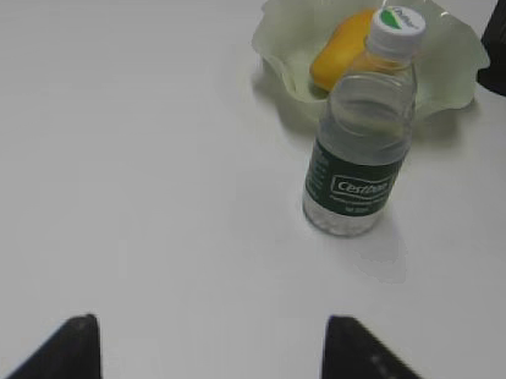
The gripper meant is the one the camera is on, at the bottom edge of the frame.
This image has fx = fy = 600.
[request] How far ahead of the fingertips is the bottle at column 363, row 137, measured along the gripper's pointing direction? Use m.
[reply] 0.278
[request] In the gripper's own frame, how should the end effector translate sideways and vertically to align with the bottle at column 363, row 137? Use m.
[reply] right: 0.103; down: 0.026
